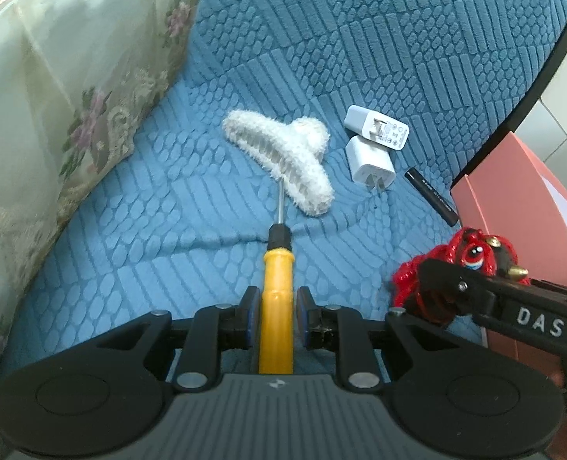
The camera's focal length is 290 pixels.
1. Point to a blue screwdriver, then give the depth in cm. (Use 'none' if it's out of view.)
none
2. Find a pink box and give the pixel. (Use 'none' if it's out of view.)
column 513, row 215
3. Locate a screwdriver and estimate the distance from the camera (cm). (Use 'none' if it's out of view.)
column 278, row 293, 14.8 cm
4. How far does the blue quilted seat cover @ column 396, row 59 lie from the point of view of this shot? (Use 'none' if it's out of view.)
24.0 cm, roughly.
